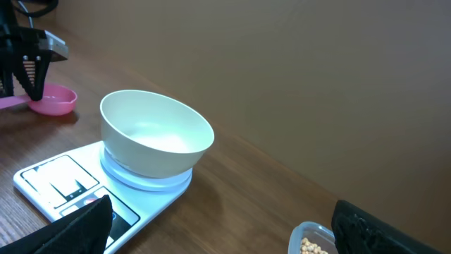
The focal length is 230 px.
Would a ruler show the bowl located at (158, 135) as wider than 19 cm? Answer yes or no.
no
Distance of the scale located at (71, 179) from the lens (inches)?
11.0 in
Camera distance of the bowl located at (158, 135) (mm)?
399 mm
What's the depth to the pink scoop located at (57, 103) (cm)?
38.0 cm
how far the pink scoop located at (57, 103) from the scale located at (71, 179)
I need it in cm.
17.2 cm
